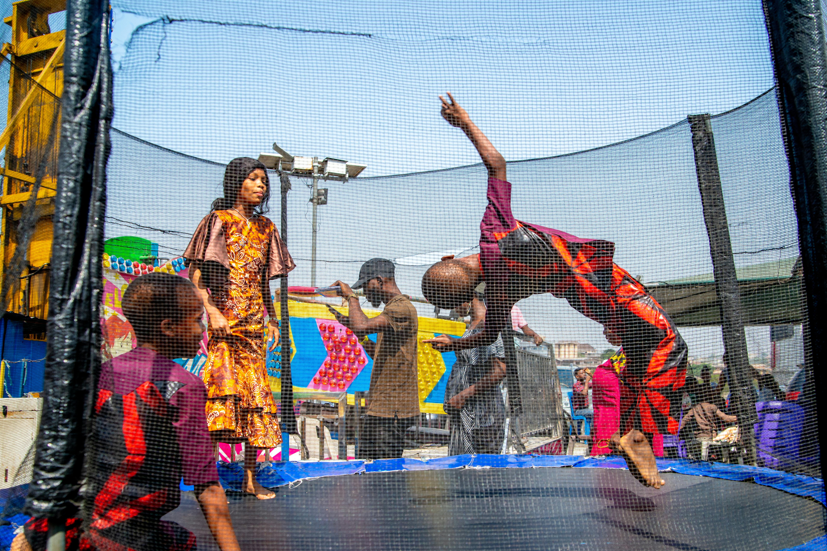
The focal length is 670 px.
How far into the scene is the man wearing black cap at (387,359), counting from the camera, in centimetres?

405.0 centimetres.

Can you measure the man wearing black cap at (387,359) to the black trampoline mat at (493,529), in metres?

1.616 metres.

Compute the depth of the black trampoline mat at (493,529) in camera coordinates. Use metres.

2.613 metres.

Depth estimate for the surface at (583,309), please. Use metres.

2.826 metres.

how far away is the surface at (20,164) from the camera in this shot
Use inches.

90.9 inches.

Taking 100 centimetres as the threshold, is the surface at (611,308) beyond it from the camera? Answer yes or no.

Yes.

